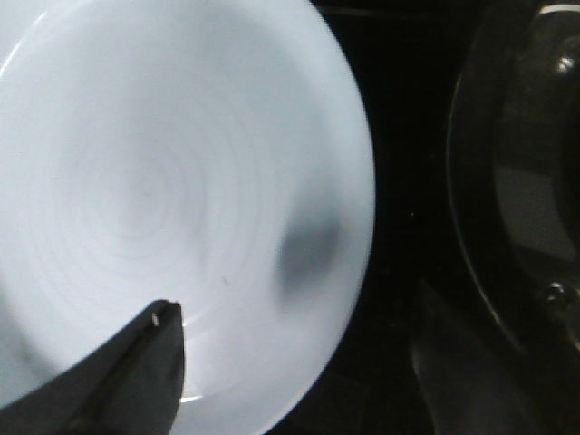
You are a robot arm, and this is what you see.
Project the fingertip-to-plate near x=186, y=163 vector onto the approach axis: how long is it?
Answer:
about 5.6 centimeters
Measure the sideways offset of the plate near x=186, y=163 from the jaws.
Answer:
left 3.9 centimeters
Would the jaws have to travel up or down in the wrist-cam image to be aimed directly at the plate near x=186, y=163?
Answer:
up
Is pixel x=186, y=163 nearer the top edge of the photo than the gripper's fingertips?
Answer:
yes
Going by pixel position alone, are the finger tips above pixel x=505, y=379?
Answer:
yes
